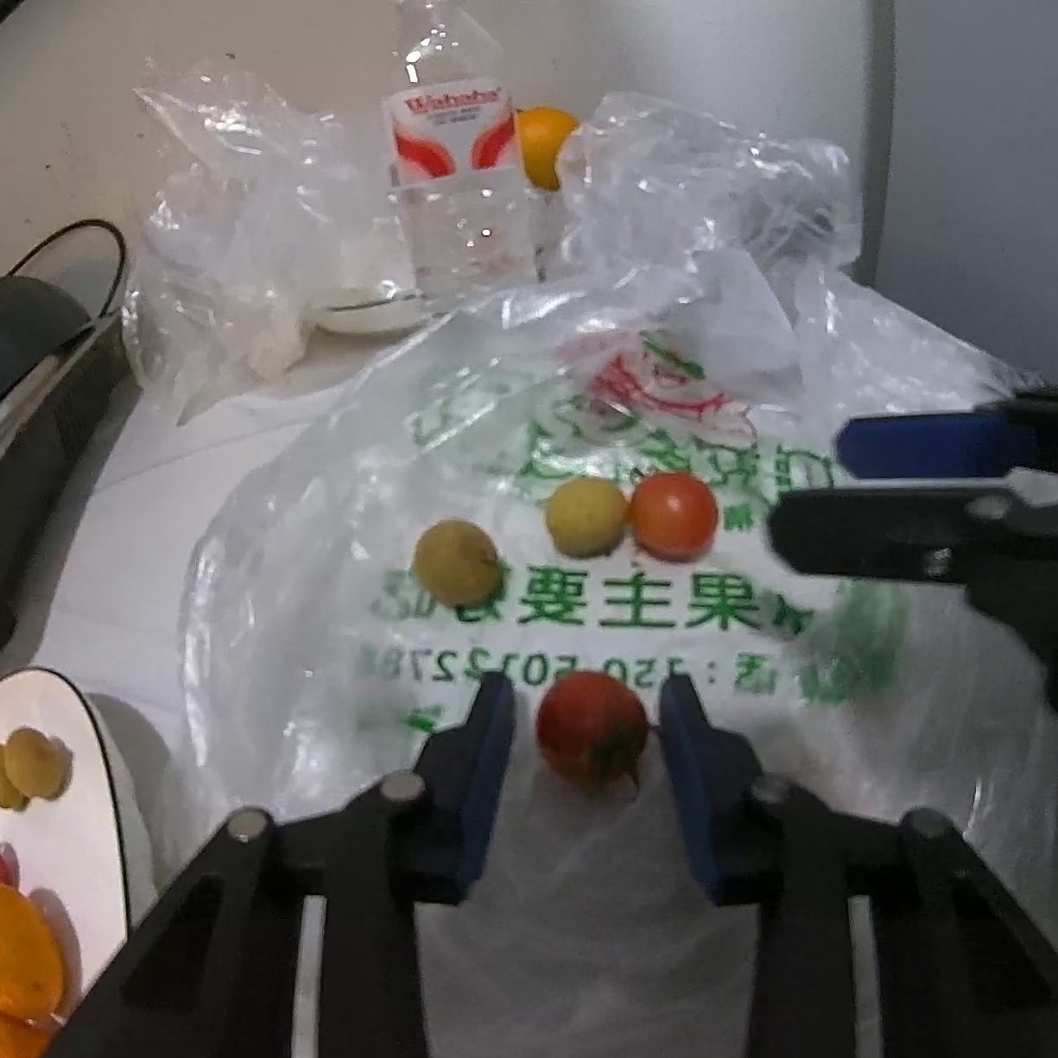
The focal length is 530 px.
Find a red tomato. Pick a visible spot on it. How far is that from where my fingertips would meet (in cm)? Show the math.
Where the fingertips would meet: pixel (580, 696), depth ≈ 13.1 cm
Red tomato: pixel (671, 504), depth ≈ 15.7 cm
Ahead = object depth − fingertip depth = 15.7 − 13.1 = 2.6 cm
Right of the fingertips ≈ 2.7 cm
Down from the fingertips ≈ -5.1 cm
Distance = √(ahead² + right² + down²) = √(2.6² + 2.7² + (-5.1)²) = 6.3 cm
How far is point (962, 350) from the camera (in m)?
0.185
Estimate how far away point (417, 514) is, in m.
0.173
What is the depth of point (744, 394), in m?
0.195
